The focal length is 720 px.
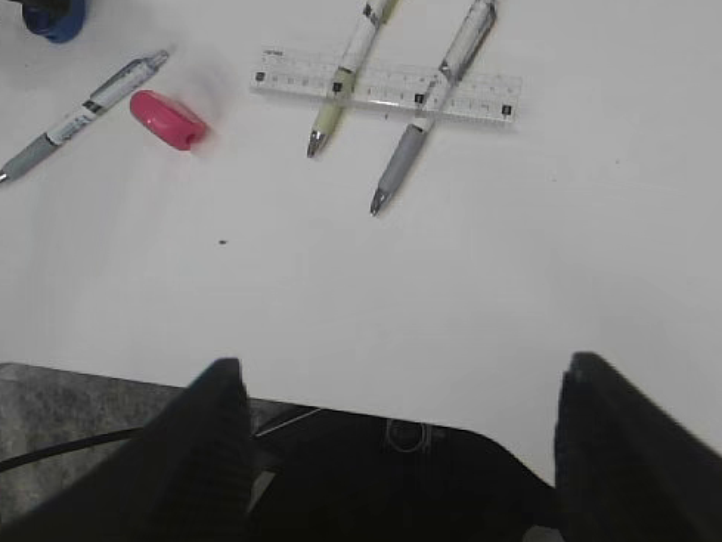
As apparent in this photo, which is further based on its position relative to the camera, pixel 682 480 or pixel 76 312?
pixel 76 312

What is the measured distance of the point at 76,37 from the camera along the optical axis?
49.3 centimetres

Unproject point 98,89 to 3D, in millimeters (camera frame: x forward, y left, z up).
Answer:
(475, 169, 117)

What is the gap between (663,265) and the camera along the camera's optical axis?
36.0 centimetres

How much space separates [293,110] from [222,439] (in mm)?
353

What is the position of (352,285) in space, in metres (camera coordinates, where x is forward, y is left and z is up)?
(0.416, 0.005, -0.008)

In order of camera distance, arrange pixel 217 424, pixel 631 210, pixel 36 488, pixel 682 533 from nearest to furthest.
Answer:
pixel 682 533
pixel 217 424
pixel 631 210
pixel 36 488

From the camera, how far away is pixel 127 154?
18.60 inches

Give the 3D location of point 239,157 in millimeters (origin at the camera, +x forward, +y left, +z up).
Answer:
(445, 74, 70)

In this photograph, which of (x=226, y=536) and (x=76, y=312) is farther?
(x=76, y=312)

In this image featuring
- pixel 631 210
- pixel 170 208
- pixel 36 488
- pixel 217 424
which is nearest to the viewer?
pixel 217 424

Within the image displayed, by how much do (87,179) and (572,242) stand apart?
0.310 m

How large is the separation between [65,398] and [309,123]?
114.9 centimetres

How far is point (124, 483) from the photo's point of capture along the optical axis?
0.277ft

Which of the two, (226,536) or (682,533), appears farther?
(226,536)

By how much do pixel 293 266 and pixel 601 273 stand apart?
0.573ft

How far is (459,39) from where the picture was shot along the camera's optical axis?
0.393 metres

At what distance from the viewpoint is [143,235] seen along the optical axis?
0.464 meters

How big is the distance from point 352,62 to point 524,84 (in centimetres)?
10.0

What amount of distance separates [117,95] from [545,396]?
32.2cm

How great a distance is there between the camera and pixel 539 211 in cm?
38.2

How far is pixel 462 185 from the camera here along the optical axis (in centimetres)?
39.7

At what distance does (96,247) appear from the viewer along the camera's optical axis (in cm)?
47.6
